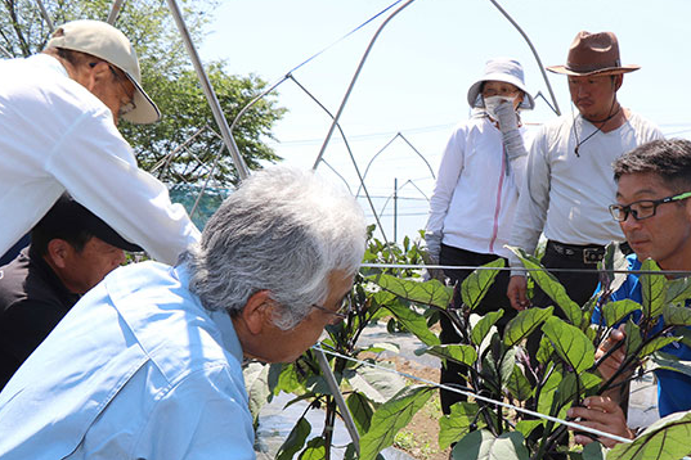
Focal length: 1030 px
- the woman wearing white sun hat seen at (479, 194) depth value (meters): 3.252
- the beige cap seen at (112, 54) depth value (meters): 2.243
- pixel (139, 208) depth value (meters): 2.047
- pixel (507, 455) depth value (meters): 1.879
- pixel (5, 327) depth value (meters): 2.118
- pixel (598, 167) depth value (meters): 2.860
